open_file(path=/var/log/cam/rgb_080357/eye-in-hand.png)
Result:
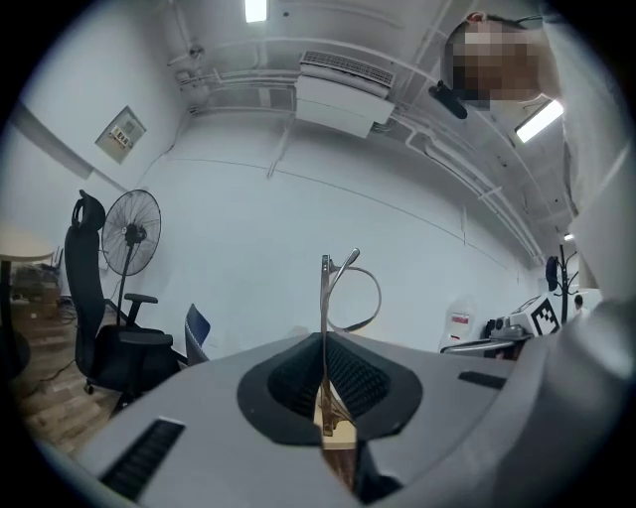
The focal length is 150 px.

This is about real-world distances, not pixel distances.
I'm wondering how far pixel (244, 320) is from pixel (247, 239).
0.69 m
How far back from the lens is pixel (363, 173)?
1.51 m
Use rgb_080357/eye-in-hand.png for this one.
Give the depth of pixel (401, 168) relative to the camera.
1.62 m
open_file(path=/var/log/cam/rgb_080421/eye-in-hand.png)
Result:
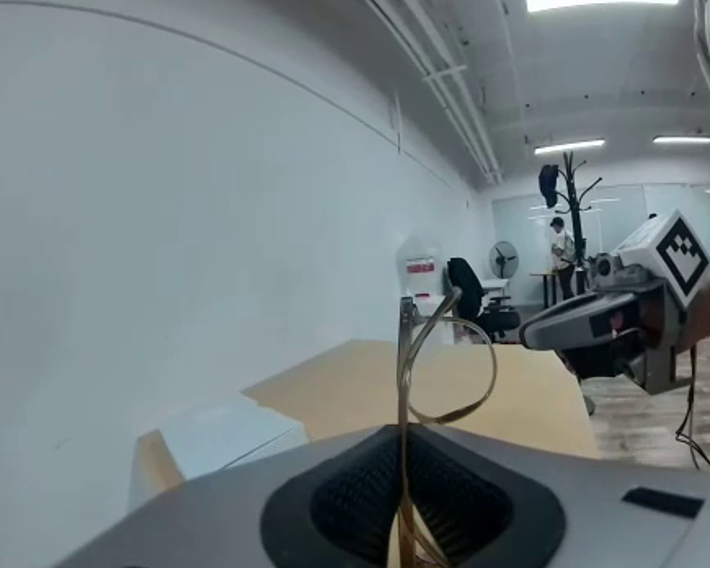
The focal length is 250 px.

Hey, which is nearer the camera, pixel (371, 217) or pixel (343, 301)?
pixel (343, 301)
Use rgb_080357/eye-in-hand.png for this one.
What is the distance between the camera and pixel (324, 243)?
1.30 m
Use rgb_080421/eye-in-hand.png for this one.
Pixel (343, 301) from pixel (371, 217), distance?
0.58 m
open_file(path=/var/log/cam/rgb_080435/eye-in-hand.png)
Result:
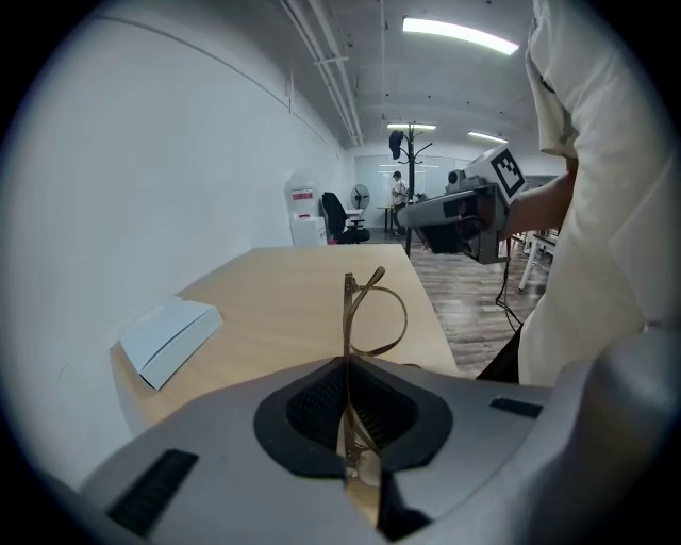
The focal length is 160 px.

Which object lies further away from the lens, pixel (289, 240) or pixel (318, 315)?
pixel (289, 240)
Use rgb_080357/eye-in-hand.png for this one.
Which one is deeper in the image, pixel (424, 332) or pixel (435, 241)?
pixel (435, 241)
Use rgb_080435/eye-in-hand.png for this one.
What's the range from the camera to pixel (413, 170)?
1.24 m
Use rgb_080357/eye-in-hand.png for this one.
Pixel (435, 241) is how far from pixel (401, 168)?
1.01 m
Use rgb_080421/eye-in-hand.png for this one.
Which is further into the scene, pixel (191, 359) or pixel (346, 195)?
pixel (346, 195)
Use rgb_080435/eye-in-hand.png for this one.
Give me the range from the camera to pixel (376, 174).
4.18 m
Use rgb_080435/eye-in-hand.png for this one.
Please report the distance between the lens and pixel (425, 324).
0.33 m
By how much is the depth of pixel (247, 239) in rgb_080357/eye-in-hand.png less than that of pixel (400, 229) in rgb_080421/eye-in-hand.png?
0.59 m
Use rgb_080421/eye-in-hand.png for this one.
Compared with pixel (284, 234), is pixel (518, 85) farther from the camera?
yep
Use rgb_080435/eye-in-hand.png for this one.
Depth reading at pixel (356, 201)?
4.58 m
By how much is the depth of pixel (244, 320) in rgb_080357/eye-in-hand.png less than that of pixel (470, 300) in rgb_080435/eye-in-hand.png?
0.36 m
